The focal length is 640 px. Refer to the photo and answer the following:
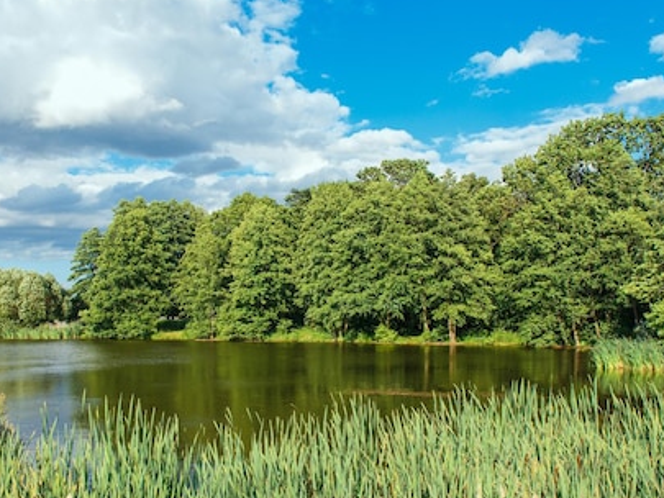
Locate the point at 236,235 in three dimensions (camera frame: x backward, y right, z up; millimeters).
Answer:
(-41500, -6203, 896)

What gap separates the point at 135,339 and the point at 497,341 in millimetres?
21970

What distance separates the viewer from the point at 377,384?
1853 centimetres

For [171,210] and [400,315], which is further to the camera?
[171,210]

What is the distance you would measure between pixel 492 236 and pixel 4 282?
118ft

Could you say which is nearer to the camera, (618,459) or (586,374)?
(618,459)

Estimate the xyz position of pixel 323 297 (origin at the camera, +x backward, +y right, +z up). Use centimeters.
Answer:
(-3706, -49, -281)

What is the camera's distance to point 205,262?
136 ft

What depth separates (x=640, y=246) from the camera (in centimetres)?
2833

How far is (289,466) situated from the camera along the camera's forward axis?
4.58 meters

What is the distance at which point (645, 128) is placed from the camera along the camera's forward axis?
108ft

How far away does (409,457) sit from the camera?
5.37 metres

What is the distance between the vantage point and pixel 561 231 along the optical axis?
3130 centimetres

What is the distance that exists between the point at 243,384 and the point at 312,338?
19155 millimetres

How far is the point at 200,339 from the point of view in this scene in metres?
39.4

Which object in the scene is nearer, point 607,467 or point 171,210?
point 607,467

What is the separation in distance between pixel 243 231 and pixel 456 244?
45.8ft

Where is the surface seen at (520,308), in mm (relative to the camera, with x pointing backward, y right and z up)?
(-32811, 9530, -3041)

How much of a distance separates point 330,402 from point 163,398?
14.1ft

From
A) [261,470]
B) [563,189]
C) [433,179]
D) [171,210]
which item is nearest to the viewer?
[261,470]

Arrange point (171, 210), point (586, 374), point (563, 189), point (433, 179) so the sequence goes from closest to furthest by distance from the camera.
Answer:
1. point (586, 374)
2. point (563, 189)
3. point (433, 179)
4. point (171, 210)

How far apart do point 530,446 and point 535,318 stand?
2732 cm

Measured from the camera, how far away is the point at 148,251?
4340cm
